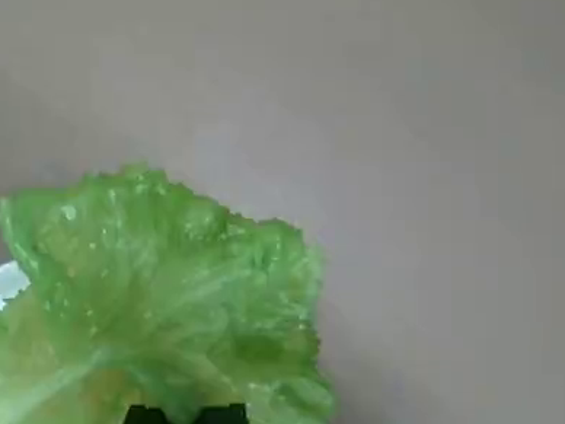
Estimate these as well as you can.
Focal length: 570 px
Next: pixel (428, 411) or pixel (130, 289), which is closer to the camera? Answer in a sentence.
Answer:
Comparing how far pixel (428, 411) and pixel (130, 289) are from the camera, the nearer is pixel (130, 289).
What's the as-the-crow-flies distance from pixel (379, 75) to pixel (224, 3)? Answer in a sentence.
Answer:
In the real scene, pixel (379, 75) and pixel (224, 3) are separated by 8.0 centimetres, point to point.
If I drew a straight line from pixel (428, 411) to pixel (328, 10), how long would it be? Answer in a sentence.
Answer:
In the real scene, pixel (428, 411) and pixel (328, 10) are separated by 19.4 centimetres, point to point.
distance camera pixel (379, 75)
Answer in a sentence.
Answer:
From the viewpoint of this photo, pixel (379, 75) is 27.5 centimetres away.
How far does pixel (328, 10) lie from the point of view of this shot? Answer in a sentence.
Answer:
In camera coordinates, pixel (328, 10) has a depth of 27.6 centimetres.
